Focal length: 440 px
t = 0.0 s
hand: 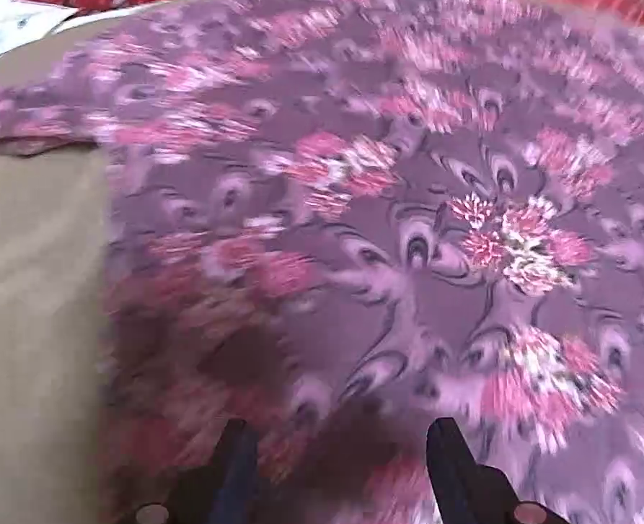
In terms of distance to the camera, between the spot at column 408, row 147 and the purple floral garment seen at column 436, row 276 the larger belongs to the spot at column 408, row 147.
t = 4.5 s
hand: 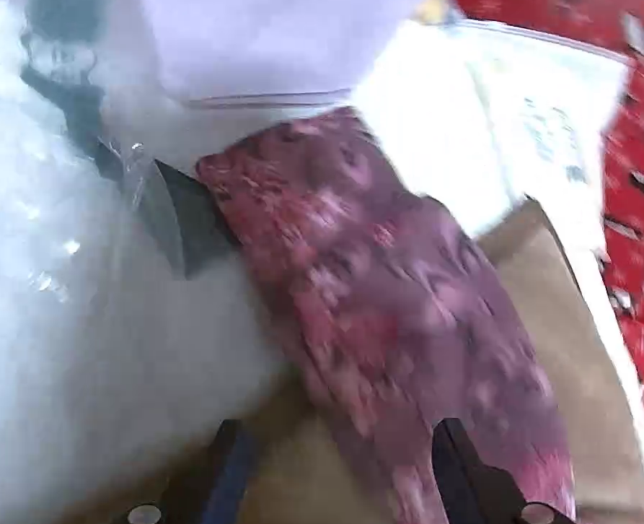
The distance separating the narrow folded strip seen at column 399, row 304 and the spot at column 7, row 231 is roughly 120 millimeters.
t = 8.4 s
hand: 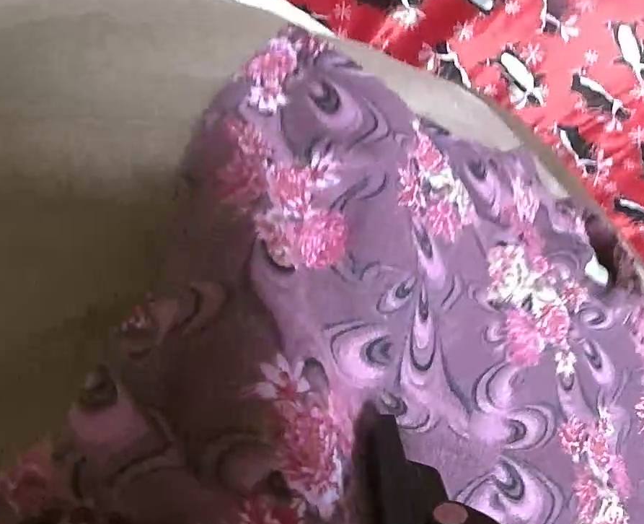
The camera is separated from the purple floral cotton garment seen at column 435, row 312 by 150 millimeters.
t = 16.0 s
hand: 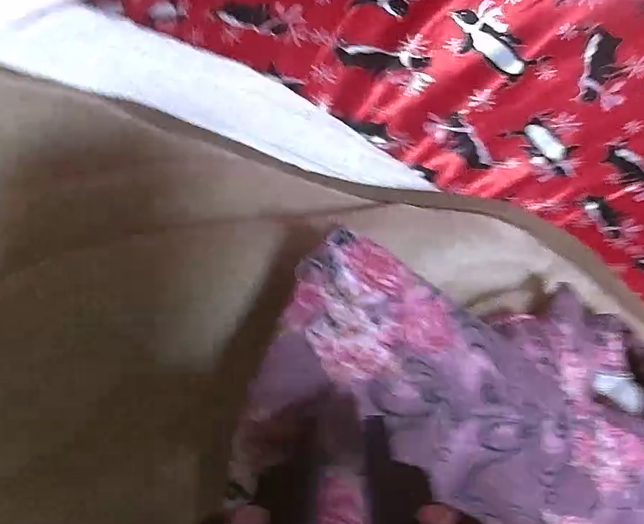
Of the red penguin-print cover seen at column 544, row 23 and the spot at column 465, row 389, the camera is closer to the spot at column 465, row 389.
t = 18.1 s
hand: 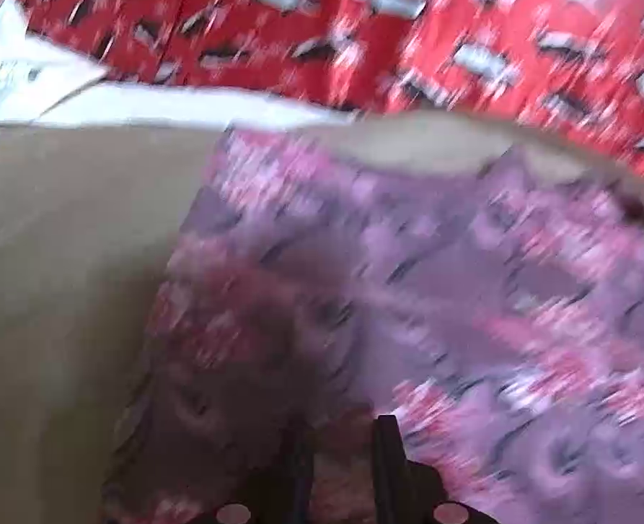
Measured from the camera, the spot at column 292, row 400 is 132 millimeters away.
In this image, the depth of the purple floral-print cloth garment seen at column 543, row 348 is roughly 143 millimeters.
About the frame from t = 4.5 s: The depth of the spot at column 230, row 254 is 136 millimeters.
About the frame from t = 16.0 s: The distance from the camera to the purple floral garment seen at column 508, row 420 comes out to 135 millimeters.
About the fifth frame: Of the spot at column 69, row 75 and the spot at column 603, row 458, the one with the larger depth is the spot at column 69, row 75.
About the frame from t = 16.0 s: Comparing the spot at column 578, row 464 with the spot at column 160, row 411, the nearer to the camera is the spot at column 160, row 411.
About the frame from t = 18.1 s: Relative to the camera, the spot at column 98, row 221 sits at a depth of 192 millimeters.
